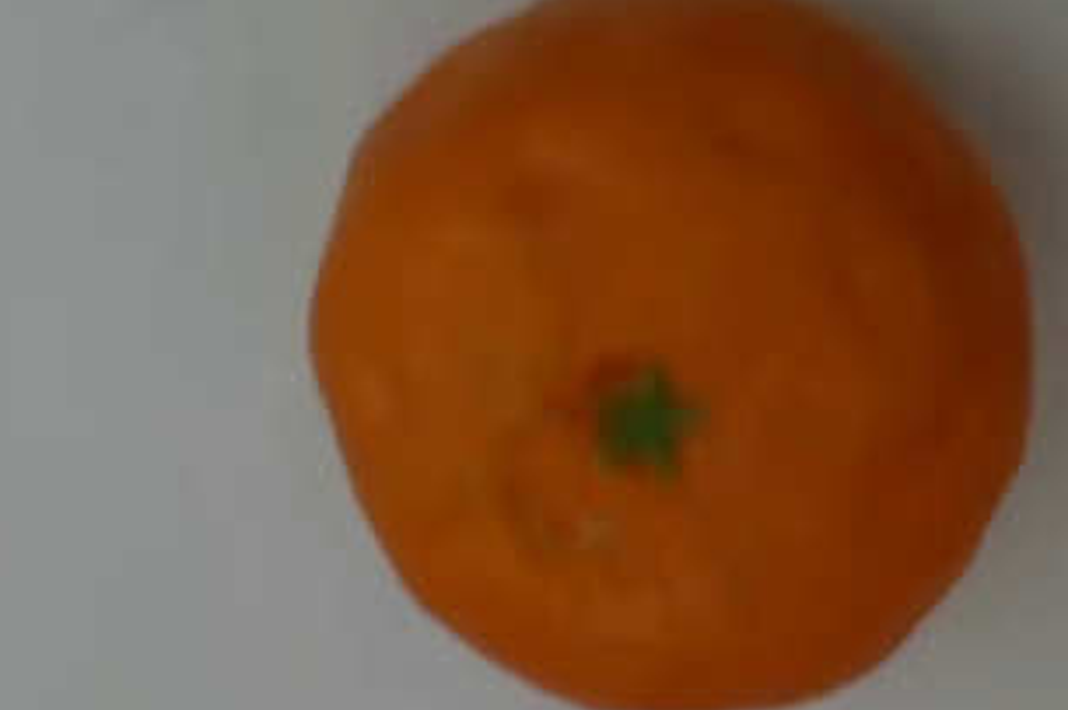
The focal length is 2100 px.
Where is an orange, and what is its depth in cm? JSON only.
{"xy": [670, 330], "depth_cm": 18.8}
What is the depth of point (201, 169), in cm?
25.4
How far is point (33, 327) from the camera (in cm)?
25.9
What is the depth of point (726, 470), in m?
0.189
